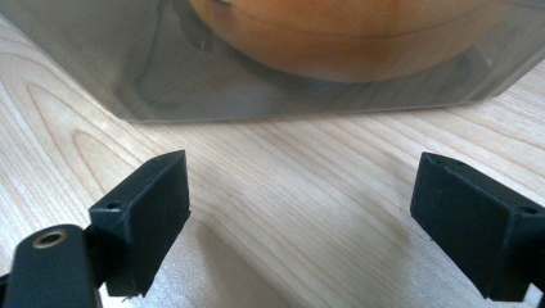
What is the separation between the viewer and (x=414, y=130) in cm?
12.6

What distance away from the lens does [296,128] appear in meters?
0.129

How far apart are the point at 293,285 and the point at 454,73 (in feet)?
0.317

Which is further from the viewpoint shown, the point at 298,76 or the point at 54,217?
the point at 54,217

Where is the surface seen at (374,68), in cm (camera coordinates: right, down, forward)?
(3.6, -3.0, 9.7)

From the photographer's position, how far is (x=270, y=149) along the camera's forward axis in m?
0.124

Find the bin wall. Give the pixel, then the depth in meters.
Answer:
[161,90], 0.092 meters

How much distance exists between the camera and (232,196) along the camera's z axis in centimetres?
11.4

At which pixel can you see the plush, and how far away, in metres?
[346,39], 0.077 metres

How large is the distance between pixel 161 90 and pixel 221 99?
23mm

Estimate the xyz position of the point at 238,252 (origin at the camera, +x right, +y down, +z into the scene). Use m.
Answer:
(-0.012, 0.036, 0.103)

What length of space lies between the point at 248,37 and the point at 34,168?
119mm

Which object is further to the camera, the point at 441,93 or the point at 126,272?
the point at 441,93

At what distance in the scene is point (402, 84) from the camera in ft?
0.351

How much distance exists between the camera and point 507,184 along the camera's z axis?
11.2 centimetres

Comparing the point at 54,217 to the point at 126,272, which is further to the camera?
the point at 54,217

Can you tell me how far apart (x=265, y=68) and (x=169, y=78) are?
30 millimetres

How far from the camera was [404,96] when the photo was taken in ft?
0.380

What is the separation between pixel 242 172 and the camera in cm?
11.9
